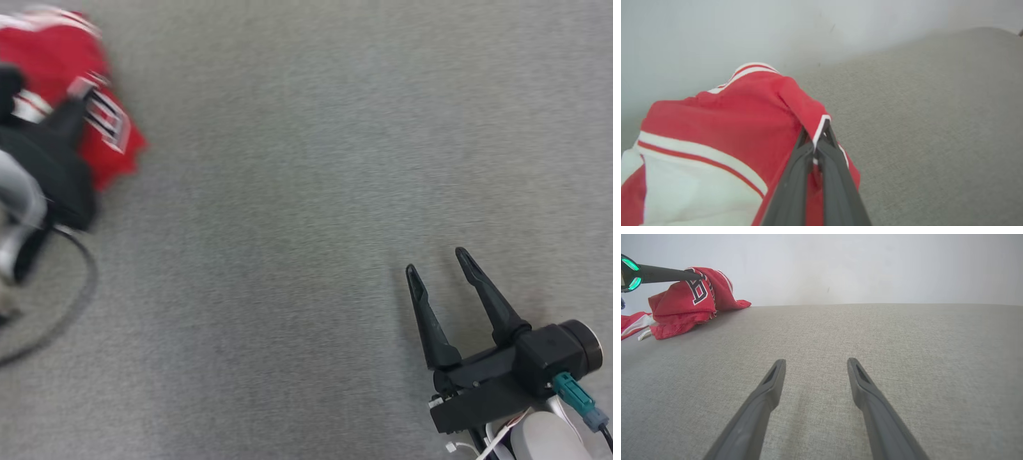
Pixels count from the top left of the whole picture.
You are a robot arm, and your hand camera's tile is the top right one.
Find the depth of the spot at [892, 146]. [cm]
approximately 20 centimeters
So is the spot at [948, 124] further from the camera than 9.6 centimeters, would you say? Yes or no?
yes
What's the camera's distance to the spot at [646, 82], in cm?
approximately 28 centimeters
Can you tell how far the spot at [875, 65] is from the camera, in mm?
approximately 311 millimeters
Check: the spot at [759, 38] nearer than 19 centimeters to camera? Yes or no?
no
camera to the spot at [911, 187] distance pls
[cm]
approximately 17 centimeters
